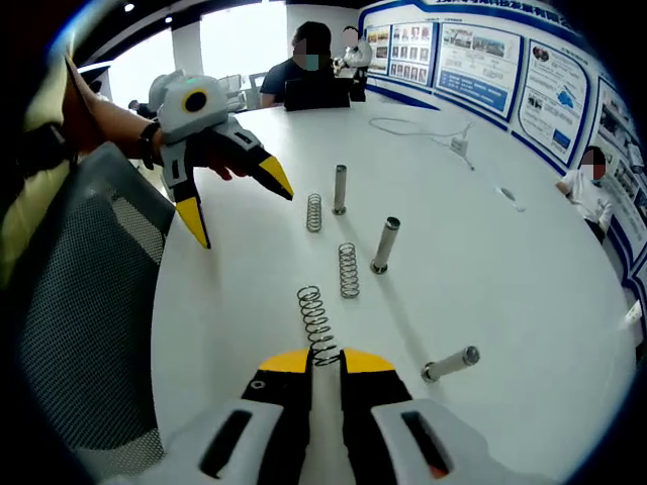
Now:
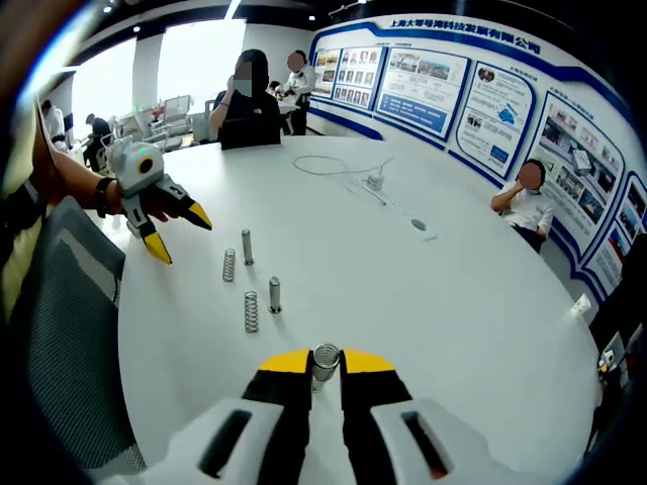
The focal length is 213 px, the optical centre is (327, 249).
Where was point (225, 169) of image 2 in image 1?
[293, 130]
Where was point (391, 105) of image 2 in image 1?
[450, 82]
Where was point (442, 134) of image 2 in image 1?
[504, 114]
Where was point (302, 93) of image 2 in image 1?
[359, 67]
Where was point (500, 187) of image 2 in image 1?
[563, 175]
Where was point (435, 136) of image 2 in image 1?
[497, 116]
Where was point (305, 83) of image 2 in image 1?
[361, 57]
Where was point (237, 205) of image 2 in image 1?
[315, 155]
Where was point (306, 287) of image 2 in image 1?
[414, 244]
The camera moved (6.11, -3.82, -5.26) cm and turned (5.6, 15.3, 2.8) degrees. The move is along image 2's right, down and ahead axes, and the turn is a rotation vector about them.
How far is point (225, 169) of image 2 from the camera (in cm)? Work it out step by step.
Match in image 1: (293, 130)
Lens distortion: too large to triangulate
Depth ≈ 51.0 cm
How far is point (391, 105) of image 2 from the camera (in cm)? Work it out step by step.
Match in image 1: (450, 82)
Lens distortion: too large to triangulate
Depth ≈ 219.7 cm
